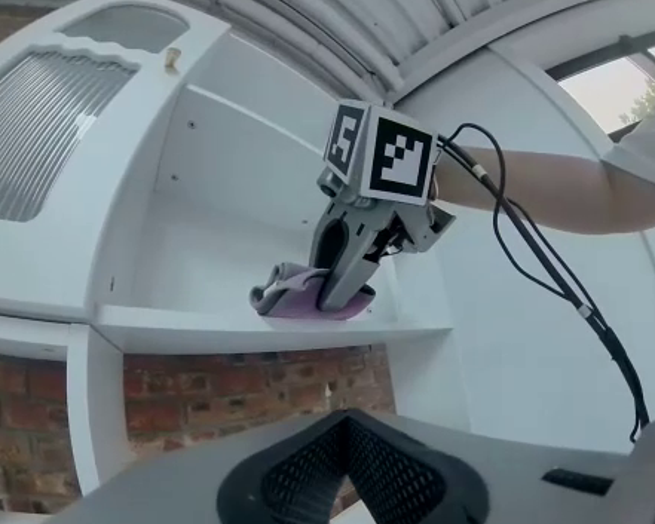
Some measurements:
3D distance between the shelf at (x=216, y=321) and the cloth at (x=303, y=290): 83 millimetres
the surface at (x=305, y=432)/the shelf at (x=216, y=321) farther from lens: the shelf at (x=216, y=321)
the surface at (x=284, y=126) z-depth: 642 millimetres
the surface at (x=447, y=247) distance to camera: 658 millimetres
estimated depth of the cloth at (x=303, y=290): 206 millimetres
